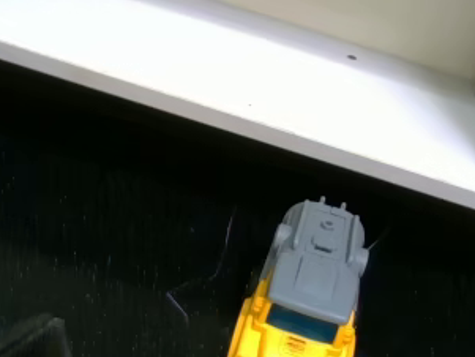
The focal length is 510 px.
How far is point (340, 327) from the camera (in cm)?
23.4
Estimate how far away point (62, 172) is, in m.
0.364
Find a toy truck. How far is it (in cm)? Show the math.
Position in the image: (289, 356)
Edges: (253, 291), (352, 323)
Span in pixels = sqrt((352 - 253)^2 + (323 - 291)^2) = 104 px
Real span: about 5.0 cm
Distance from the camera = focal length * real span / span in pixels = 510 * 5.0 / 104 = 24.5 cm
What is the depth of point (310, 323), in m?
0.236
